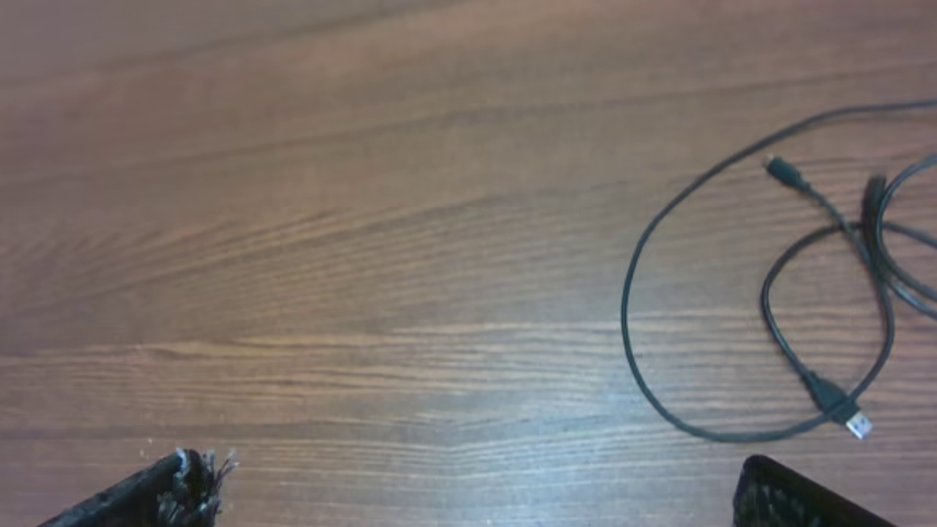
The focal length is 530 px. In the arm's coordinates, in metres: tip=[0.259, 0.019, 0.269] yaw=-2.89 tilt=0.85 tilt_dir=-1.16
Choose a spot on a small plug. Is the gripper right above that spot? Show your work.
Small plug: pixel (827, 393)
Going straight down, the gripper lands at: (558, 506)
Gap right in the image ≈ 0.178 m
Gap up in the image ≈ 0.068 m
Image right, in the arm's axes = (cos(yaw), sin(yaw)) = (cos(-2.89), sin(-2.89)) = (-0.969, -0.249)
Image up, in the arm's axes = (-sin(yaw), cos(yaw)) = (0.249, -0.969)
Move = gap right · image right + gap up · image up = 0.178 · (-0.969, -0.249) + 0.068 · (0.249, -0.969) = (-0.156, -0.110) m
New position = tip + move = (0.259, 0.019) + (-0.156, -0.110) = (0.103, -0.091) m
Distance to move = √((-0.156)² + (-0.110)²) = 0.191 m
Lined up (within 0.02 m)? 0.191 ≥ 0.02, so no
